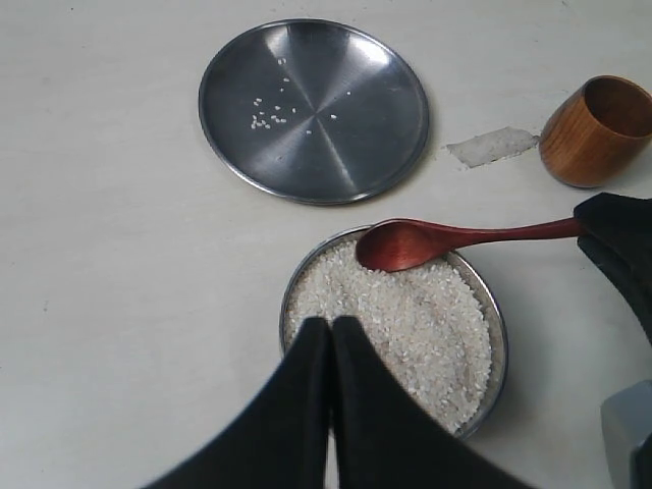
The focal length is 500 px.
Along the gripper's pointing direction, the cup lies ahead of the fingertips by 289 mm.
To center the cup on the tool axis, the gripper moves 211 mm right and 3 mm up.
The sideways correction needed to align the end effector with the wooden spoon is 47 mm right.
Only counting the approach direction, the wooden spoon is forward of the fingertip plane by 203 mm.
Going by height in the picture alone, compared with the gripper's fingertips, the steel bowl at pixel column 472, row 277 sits higher.
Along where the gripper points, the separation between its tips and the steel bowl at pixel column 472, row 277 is 192 mm.
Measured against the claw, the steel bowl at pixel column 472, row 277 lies right.
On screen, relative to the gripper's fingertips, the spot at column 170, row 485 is lower.
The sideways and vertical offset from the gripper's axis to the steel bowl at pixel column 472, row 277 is 94 mm right and 77 mm down.
